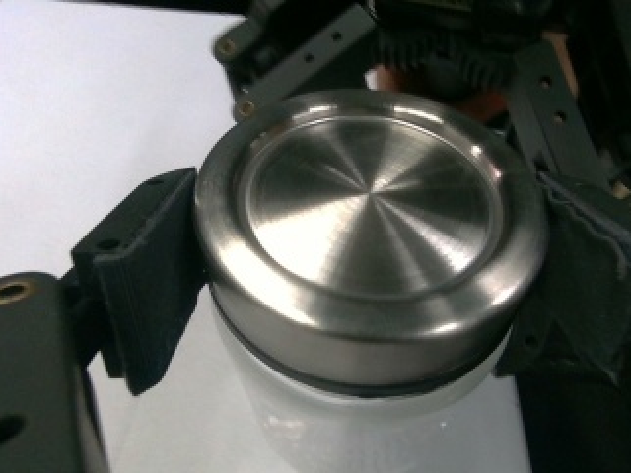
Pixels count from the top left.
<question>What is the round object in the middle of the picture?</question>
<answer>It is the metal lid of a jar.</answer>
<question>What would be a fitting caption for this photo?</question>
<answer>A robot gripper holds a clear jar by its shiny round metal lid.</answer>
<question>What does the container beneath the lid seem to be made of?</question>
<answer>Clear glass or plastic</answer>
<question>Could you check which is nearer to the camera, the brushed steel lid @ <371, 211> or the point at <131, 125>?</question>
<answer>The brushed steel lid @ <371, 211>.</answer>
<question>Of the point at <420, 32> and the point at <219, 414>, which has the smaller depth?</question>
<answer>The point at <420, 32>.</answer>
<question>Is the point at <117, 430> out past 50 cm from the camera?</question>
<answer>No.</answer>
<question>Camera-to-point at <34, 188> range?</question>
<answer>Roughly 32 cm.</answer>
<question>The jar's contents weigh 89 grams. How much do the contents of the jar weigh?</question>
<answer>The contents of the jar weigh 89 grams.</answer>
